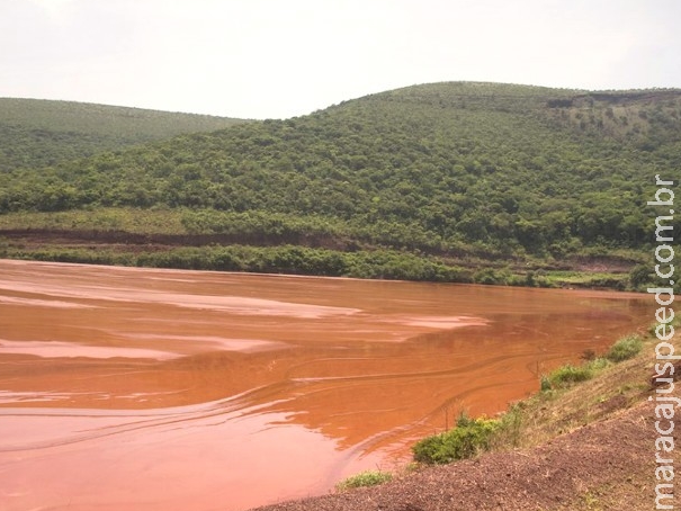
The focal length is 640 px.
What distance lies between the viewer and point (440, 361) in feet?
67.4

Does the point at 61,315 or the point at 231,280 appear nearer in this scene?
the point at 61,315

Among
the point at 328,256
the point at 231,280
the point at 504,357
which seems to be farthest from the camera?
the point at 328,256

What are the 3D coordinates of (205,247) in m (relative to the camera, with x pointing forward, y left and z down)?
(50.94, 10.83, -0.68)

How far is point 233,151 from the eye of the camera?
226 feet

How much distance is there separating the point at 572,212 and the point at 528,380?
49401 mm

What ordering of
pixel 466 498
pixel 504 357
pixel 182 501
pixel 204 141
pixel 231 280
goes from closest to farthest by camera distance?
pixel 466 498 → pixel 182 501 → pixel 504 357 → pixel 231 280 → pixel 204 141

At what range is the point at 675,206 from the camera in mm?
61042

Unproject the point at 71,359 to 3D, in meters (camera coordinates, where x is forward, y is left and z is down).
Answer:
(16.82, 7.12, 2.75)

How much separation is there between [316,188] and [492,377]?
46614 mm

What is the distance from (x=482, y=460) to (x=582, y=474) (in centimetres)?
131

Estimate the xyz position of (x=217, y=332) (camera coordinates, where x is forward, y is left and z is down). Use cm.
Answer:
(2248, 434, 272)

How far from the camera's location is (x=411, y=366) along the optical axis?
19.6 m

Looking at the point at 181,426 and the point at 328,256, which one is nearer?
the point at 181,426

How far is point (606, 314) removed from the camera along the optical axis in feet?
120

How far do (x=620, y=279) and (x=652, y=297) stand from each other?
6.61m

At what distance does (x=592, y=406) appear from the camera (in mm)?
12060

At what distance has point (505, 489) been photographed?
25.2 feet

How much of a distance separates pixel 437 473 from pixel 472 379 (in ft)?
34.2

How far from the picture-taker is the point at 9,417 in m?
12.1

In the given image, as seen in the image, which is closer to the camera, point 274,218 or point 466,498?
point 466,498

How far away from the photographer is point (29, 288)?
98.6 feet

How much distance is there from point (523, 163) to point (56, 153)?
55974mm
